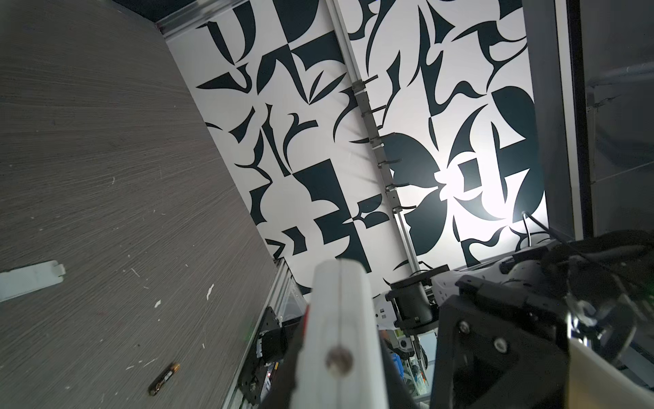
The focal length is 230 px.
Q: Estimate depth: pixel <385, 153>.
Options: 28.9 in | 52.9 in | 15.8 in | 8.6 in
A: 28.9 in
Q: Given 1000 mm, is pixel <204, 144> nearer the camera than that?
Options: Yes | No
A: Yes
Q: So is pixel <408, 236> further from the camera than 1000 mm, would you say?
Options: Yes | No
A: No
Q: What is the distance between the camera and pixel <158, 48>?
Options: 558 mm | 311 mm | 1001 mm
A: 558 mm
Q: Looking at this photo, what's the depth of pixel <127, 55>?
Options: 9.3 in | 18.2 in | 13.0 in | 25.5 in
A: 18.2 in
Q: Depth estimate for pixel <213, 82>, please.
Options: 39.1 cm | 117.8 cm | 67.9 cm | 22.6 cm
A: 67.9 cm
